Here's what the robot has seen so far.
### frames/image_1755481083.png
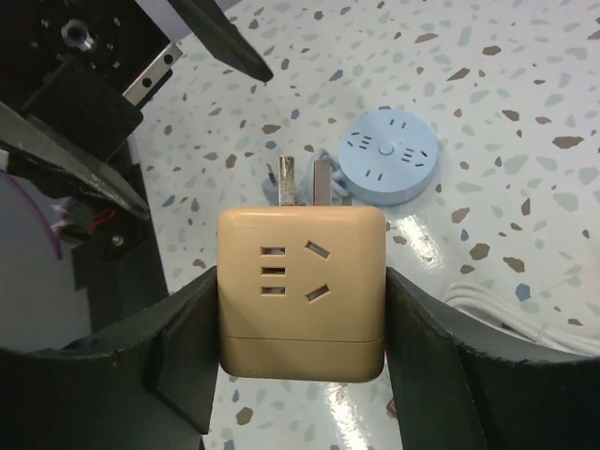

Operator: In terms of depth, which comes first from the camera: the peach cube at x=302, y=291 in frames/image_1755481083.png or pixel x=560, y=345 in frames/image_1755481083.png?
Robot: the peach cube at x=302, y=291 in frames/image_1755481083.png
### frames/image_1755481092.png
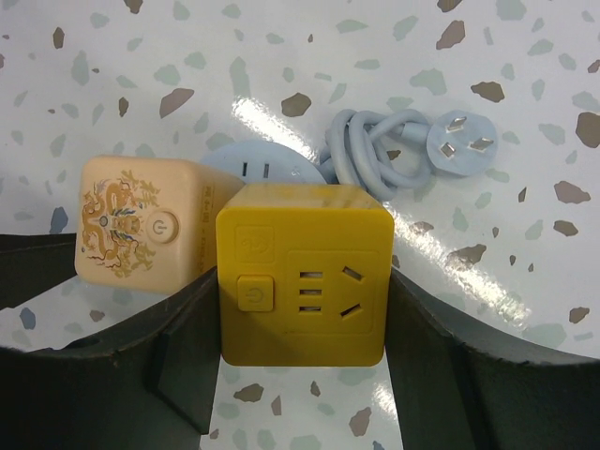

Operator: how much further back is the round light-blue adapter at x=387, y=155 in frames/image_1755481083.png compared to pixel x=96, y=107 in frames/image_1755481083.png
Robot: ~15.9 cm
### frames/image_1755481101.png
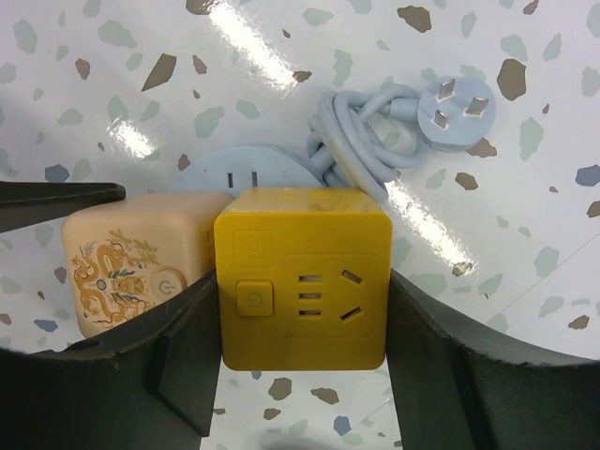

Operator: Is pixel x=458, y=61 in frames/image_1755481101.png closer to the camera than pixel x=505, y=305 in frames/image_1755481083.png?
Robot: yep
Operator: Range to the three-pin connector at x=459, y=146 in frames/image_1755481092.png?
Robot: ~22.0 cm
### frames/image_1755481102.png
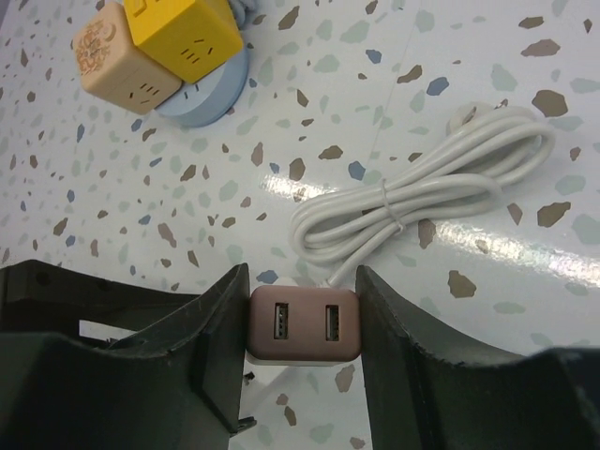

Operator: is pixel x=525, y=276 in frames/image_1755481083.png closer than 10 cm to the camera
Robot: nope
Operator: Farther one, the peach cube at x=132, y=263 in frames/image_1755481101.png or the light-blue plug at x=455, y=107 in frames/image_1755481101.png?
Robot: the light-blue plug
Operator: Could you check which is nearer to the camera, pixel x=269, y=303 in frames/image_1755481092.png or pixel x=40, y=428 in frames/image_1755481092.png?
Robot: pixel x=40, y=428 in frames/image_1755481092.png
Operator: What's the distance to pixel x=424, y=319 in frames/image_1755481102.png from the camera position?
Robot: ~9.2 cm
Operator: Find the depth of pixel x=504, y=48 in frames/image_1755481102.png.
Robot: ~24.6 cm
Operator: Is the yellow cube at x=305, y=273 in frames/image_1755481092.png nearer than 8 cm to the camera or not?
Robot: nope
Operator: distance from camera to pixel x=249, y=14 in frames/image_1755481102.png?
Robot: ~34.0 cm
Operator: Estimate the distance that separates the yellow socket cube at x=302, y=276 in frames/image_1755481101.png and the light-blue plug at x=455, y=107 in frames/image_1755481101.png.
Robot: ~13.5 cm
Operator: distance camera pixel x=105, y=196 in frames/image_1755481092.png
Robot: ~15.2 cm
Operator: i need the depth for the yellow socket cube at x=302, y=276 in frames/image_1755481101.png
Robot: ~12.3 cm
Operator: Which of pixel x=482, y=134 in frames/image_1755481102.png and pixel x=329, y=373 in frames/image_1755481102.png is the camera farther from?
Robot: pixel x=329, y=373 in frames/image_1755481102.png
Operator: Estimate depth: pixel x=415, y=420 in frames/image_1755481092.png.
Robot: ~9.8 cm
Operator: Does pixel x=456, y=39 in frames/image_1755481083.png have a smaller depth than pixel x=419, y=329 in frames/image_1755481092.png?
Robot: nope
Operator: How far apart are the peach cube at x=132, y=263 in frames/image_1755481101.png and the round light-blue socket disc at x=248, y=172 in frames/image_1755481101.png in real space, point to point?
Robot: ~7.9 cm
